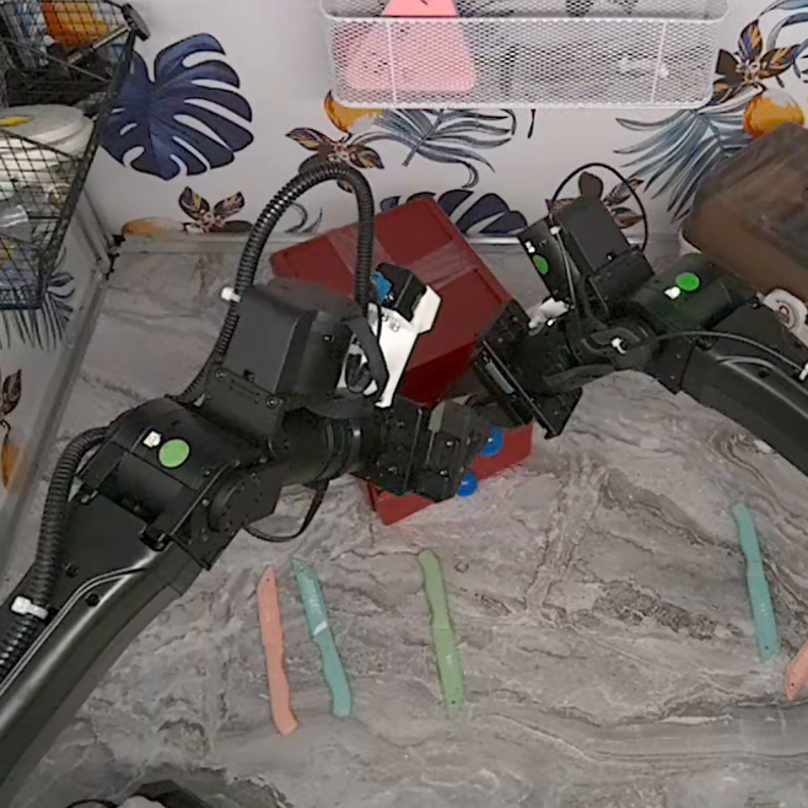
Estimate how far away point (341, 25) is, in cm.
95.0
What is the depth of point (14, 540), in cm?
100.3
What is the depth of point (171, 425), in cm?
48.2
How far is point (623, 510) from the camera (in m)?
0.988
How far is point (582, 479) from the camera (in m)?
1.014
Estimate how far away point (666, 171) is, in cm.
120.0
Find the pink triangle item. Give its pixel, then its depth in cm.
(420, 46), 91.7 cm
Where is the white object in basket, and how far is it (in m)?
(28, 155), 0.820 m
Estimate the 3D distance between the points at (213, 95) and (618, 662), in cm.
79.1
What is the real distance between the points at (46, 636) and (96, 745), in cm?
49.6
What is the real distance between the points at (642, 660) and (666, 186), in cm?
61.7
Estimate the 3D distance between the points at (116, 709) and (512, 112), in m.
0.781
